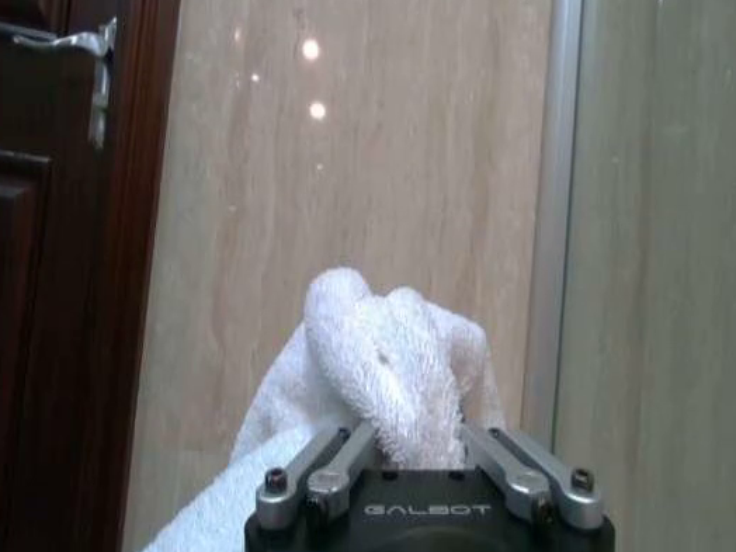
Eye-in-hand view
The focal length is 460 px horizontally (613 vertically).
From the lens, point x=726, y=350 is about 0.64 m away.
From the lens, point x=136, y=278 is about 0.56 m away.
From the lens, point x=573, y=10 is about 0.61 m away.
From the lens, point x=467, y=131 is about 0.62 m away.
From the lens, point x=226, y=121 is about 0.59 m away.
From the lens, point x=156, y=281 is about 0.58 m away.
